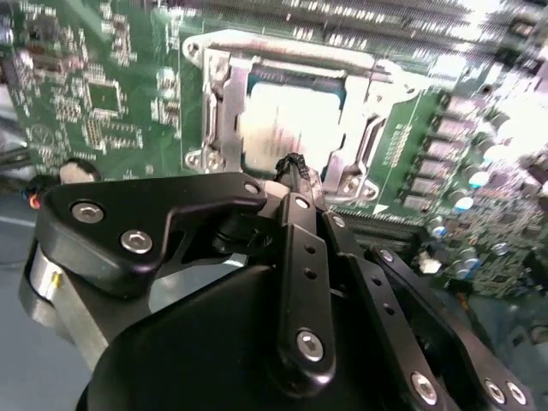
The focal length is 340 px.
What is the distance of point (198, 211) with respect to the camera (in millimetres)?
95

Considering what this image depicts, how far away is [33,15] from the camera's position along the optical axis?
148 mm

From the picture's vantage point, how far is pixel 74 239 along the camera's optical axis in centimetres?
6.8

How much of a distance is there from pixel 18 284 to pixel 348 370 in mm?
191

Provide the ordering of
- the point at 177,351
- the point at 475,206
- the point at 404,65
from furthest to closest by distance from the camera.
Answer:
the point at 475,206 → the point at 404,65 → the point at 177,351

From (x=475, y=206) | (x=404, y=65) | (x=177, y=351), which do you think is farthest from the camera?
(x=475, y=206)

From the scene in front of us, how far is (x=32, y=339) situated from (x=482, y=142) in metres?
0.23

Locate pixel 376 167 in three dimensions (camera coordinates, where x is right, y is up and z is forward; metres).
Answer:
(0.052, 0.018, 0.172)

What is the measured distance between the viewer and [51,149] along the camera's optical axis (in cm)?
19.0

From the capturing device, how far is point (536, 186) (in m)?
0.17

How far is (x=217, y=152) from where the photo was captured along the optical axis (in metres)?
0.17

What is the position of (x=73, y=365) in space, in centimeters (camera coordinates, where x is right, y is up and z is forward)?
(-9.2, -7.5, 15.4)

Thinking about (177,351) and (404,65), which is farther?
(404,65)

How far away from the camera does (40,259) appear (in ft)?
0.24

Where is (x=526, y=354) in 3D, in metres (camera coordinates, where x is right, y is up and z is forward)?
(0.128, -0.077, 0.170)

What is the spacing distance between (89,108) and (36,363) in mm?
124

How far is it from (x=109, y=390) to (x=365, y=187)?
153mm

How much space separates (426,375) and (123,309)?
0.07m

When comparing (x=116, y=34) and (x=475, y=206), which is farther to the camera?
(x=475, y=206)

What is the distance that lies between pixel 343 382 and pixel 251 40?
0.13 m

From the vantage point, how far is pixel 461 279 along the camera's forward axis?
21.2 cm

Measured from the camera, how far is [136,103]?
6.58 inches
